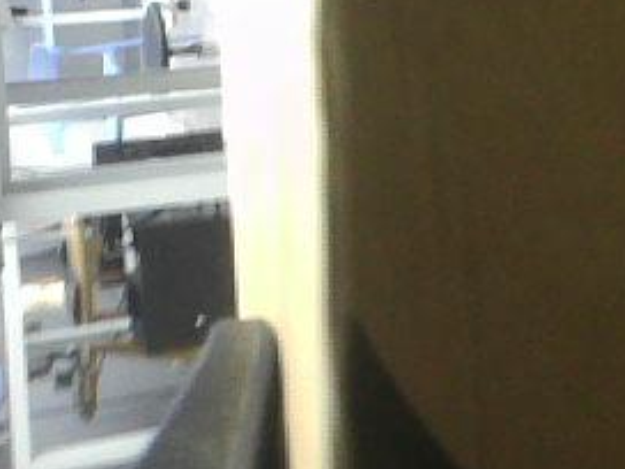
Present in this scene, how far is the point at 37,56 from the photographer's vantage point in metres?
4.827

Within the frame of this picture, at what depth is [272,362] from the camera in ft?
0.354

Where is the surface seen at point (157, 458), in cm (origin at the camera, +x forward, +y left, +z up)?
(9.0, 1.2, -1.7)

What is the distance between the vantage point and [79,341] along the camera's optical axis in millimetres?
3689

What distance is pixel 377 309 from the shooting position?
0.090 meters

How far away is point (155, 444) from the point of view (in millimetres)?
92

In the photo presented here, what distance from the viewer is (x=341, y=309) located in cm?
9.0

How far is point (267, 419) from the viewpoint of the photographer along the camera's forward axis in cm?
9.9

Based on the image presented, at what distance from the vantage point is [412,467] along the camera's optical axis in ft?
0.276

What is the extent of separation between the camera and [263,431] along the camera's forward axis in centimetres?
9.7
